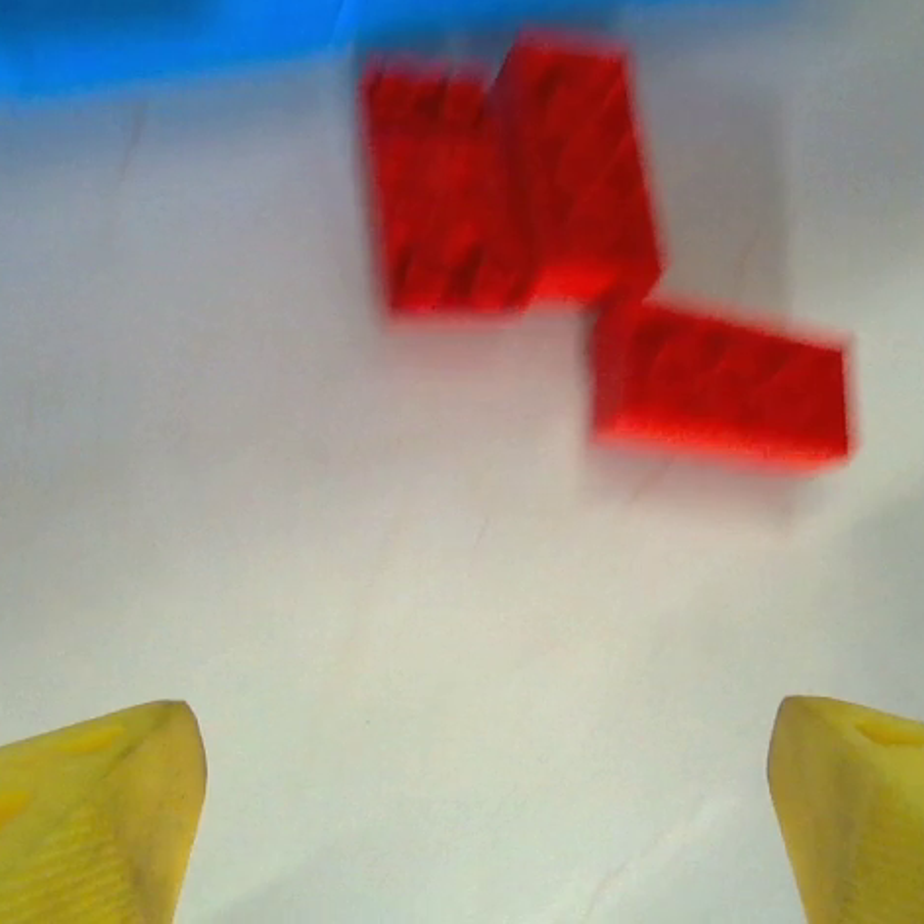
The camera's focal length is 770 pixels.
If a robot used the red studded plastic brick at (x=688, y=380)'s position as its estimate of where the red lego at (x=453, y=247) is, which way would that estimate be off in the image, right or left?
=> Right.
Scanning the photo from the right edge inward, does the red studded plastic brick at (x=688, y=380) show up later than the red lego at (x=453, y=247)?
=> No.
